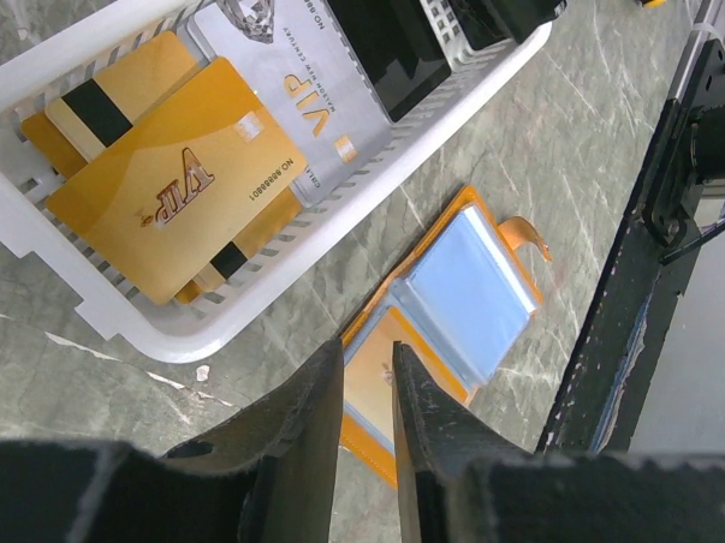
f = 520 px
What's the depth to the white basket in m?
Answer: About 0.186 m from the camera.
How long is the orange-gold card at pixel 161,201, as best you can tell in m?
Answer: Estimated 0.084 m.
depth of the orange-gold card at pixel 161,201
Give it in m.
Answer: Estimated at 0.192 m.
